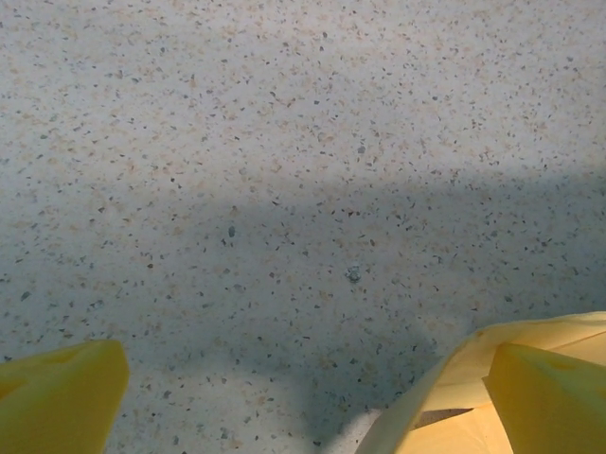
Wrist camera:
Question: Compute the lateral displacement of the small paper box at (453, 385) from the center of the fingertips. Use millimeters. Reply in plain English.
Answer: 60 mm to the right to line up with the small paper box at (453, 385).

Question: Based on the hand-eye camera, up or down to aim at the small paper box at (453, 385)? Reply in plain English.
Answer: Nudge it down.

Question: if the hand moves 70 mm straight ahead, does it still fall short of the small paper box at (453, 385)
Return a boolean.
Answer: False

